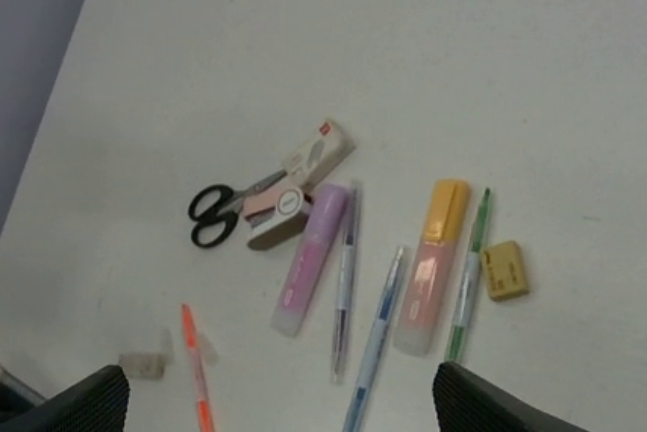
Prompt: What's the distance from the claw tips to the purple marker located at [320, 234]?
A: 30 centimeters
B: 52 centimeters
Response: A

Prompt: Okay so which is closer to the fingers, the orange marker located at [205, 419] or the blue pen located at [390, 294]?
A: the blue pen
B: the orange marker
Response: A

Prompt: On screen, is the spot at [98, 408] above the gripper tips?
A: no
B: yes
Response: A

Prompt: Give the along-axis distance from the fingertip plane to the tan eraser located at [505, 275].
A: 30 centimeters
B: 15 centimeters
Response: B

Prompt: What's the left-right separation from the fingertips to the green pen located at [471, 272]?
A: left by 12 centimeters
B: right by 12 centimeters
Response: B

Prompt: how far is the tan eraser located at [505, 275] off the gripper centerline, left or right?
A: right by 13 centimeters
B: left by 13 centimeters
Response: A

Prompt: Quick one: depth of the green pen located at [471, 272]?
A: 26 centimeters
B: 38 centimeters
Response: B

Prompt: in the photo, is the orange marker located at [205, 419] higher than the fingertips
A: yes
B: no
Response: B

